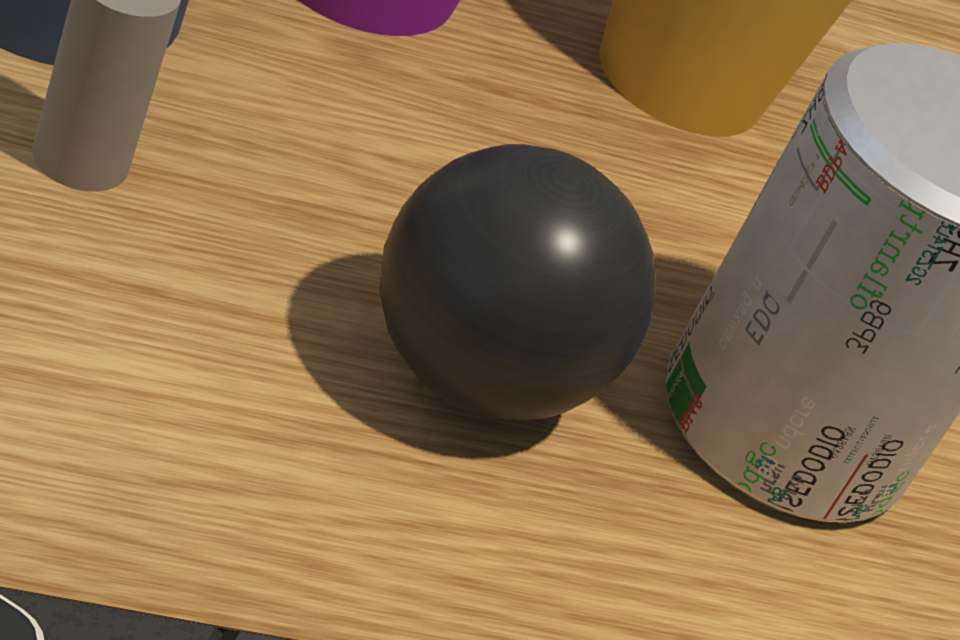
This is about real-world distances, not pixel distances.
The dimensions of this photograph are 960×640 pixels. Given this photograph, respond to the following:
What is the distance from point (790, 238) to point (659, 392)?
7.6 cm

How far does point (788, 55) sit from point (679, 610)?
21.4 centimetres

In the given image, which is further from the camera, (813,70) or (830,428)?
(813,70)

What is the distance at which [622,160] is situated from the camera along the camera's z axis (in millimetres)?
664

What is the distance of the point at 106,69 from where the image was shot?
0.542 metres

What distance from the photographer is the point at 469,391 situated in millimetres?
525

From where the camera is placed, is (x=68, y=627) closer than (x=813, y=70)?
Yes

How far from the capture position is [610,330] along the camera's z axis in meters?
0.520

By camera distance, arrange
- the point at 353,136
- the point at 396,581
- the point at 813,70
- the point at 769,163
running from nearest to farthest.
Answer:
the point at 396,581 → the point at 353,136 → the point at 769,163 → the point at 813,70

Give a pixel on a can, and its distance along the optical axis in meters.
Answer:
(838, 300), 0.523 meters

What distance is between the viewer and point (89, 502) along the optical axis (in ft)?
1.606

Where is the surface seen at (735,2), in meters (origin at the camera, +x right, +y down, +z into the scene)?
(0.077, -0.096, 0.648)

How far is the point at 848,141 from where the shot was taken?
0.509 m

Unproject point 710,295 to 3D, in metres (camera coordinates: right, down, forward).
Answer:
(0.061, -0.007, 0.567)

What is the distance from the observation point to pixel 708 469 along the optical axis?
0.572 metres

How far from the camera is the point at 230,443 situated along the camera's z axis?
51.8 cm

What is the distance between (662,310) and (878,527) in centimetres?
8.9

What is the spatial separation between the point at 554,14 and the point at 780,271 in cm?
20.8
